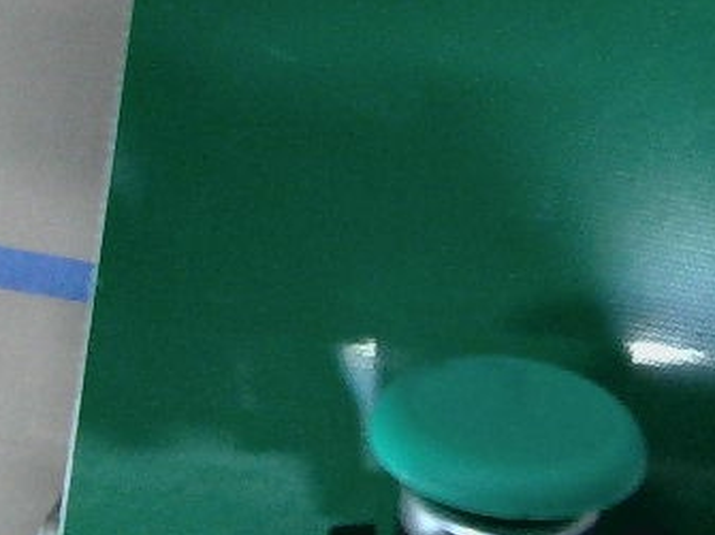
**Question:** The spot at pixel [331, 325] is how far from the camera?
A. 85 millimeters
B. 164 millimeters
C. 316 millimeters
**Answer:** B

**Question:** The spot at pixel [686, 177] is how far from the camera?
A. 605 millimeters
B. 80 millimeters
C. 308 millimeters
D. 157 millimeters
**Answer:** D

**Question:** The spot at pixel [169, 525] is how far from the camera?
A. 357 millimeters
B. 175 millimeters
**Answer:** B

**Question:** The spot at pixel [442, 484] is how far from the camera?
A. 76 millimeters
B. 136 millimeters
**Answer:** B

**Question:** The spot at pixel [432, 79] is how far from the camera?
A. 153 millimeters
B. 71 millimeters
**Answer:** A

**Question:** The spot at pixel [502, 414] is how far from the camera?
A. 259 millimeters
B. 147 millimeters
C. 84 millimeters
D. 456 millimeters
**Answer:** B

